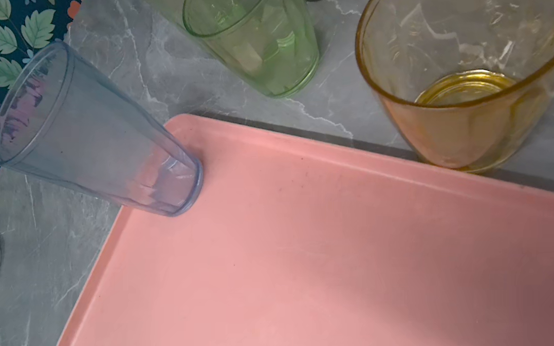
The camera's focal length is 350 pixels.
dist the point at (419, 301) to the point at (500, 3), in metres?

Approx. 0.147 m.

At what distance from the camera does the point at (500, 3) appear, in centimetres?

Approx. 18.0 cm.

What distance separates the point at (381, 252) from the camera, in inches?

Approx. 8.5 in.

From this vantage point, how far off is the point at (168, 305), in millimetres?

Approx. 275 mm.

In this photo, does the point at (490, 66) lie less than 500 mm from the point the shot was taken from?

Yes.

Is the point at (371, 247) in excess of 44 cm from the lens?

No.

